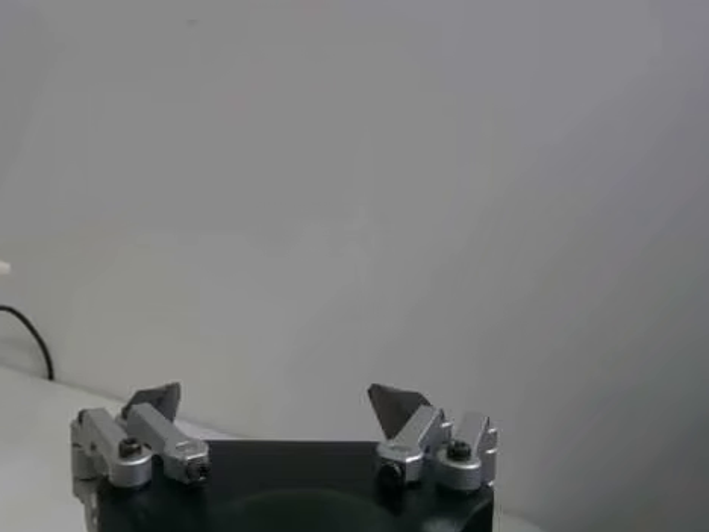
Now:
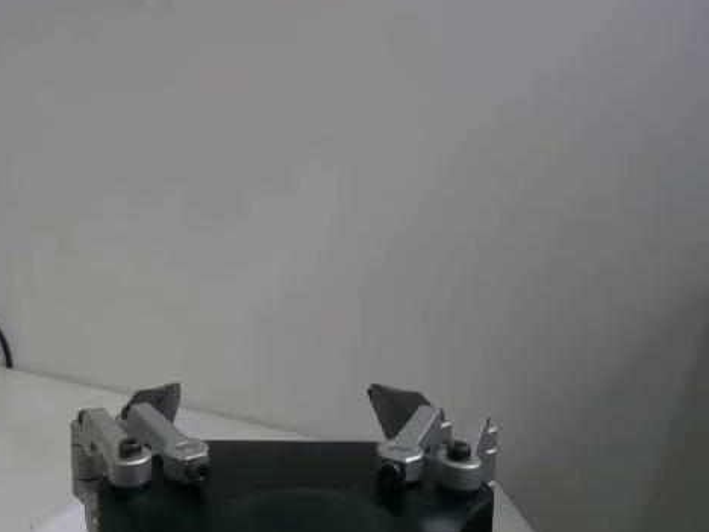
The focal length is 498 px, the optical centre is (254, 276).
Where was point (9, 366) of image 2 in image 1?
[51, 378]
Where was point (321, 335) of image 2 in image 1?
[366, 365]
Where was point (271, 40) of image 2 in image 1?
[326, 59]
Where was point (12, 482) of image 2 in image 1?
[51, 510]
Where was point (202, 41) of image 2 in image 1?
[254, 59]
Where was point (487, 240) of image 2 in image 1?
[548, 274]
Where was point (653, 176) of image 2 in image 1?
out of view
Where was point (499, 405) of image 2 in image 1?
[554, 450]
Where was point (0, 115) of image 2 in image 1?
[51, 130]
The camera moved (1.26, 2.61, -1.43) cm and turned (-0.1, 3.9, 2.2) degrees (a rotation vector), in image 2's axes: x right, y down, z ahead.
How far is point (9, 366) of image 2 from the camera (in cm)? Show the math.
Match in image 1: (51, 378)
Lens distortion: small
With the camera's turn undone = (51, 378) rotated by (0.1, -3.9, -2.2) degrees = (15, 389)
Shift in y = 389 - 366 = 23 px
Pixels from centre = 389 - 276 = 113 px
Depth = (focal length * move down - pixels from centre * move ahead) / shift = (498 * 2.61 - 113 * (-1.43)) / 23 = (1299.78 - (-161.59)) / 23 = 1461.37 / 23 = 63.5 cm
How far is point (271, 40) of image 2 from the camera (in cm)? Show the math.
Match in image 1: (326, 59)
Lens distortion: small
With the camera's turn undone = (326, 59) rotated by (0.1, -3.9, -2.2) degrees = (283, 58)
Shift in y = 58 - 40 = 18 px
Pixels from centre = 58 - 276 = -218 px
Depth = (focal length * move down - pixels from centre * move ahead) / shift = (498 * 2.61 - (-218) * (-1.43)) / 18 = (1299.78 - 311.74) / 18 = 988.04 / 18 = 54.9 cm
